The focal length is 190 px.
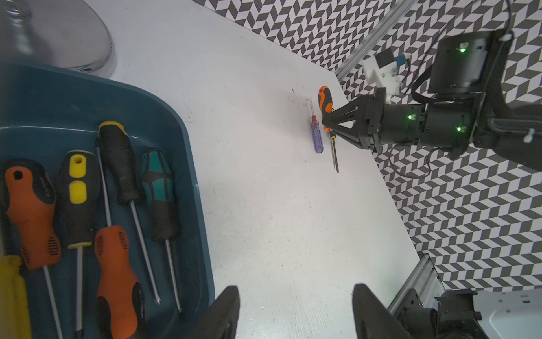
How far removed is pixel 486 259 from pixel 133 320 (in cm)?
82.7

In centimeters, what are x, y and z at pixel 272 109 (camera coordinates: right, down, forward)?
(-3.2, -15.6, 43.6)

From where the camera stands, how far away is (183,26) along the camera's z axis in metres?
0.363

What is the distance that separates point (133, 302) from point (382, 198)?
2.059ft

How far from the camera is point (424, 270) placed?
590 mm

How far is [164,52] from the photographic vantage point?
0.316 m

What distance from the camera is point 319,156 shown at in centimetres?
48.2

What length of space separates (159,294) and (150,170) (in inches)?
4.72

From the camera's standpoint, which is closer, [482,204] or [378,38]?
[482,204]

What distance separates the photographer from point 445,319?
32.7cm

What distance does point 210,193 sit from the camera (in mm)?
271

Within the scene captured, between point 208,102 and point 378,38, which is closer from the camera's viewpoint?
point 208,102

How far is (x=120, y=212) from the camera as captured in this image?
0.198m

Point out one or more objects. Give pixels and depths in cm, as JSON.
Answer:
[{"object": "storage box", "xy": [172, 135], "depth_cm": 21.8}]

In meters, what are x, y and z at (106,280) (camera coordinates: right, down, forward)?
(-0.153, 0.077, 0.159)

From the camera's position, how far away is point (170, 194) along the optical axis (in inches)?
8.26

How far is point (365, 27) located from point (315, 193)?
641 mm

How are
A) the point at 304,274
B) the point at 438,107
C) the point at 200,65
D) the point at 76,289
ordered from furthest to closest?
the point at 200,65
the point at 304,274
the point at 438,107
the point at 76,289
